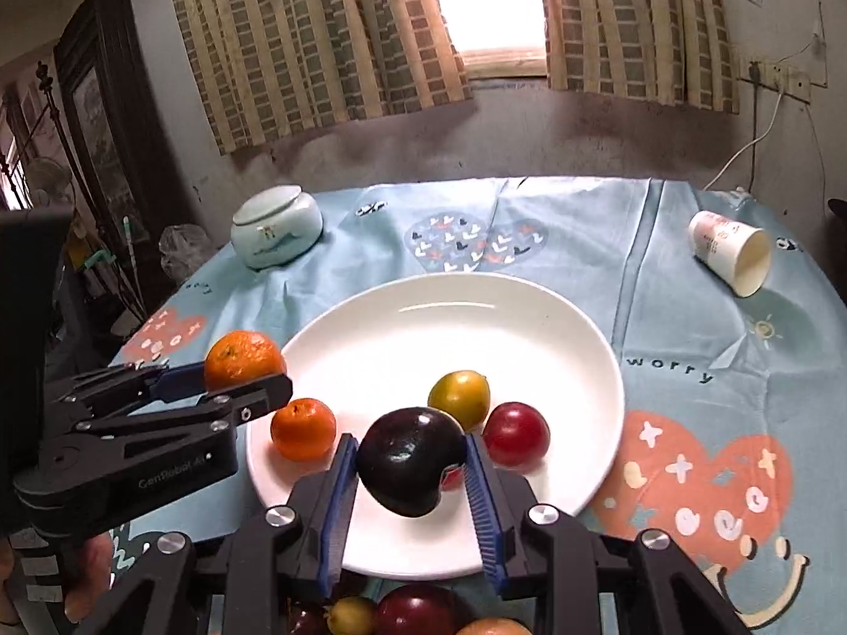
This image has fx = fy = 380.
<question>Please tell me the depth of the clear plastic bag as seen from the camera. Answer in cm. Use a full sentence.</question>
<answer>The distance from the camera to the clear plastic bag is 102.3 cm.</answer>
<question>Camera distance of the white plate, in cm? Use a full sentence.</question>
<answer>Looking through the camera, the white plate is about 32.0 cm away.</answer>
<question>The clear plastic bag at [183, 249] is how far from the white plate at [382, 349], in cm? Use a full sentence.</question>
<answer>Between the white plate at [382, 349] and the clear plastic bag at [183, 249], the distance is 104.4 cm.</answer>
